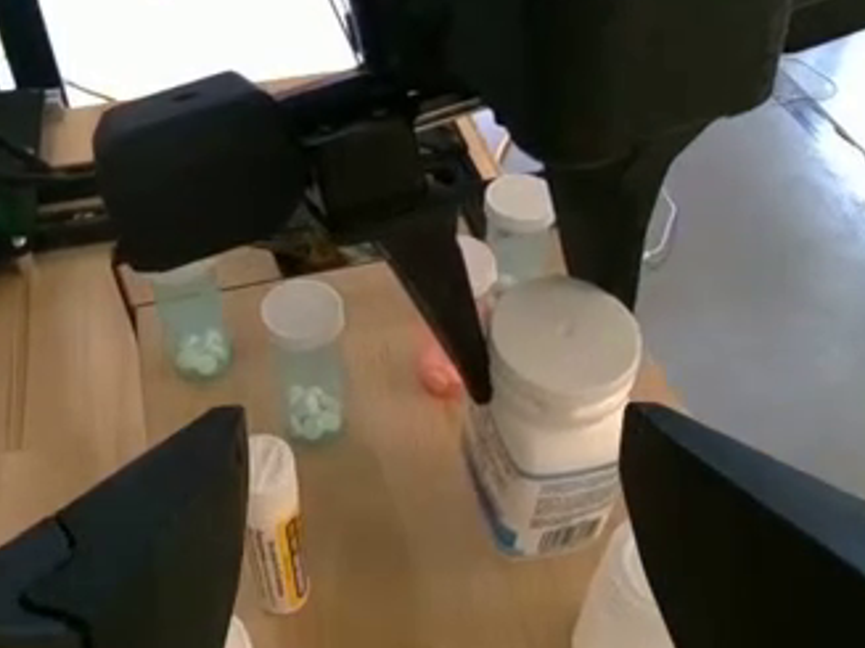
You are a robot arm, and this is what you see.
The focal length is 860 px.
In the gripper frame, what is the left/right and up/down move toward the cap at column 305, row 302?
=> left 3.0cm / down 4.4cm
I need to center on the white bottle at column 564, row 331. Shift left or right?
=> right
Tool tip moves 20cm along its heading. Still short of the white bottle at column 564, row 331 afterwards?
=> no
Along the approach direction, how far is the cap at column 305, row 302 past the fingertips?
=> 16.3cm
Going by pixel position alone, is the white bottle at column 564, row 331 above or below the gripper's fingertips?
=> above
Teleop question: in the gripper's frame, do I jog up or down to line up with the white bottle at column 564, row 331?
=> down
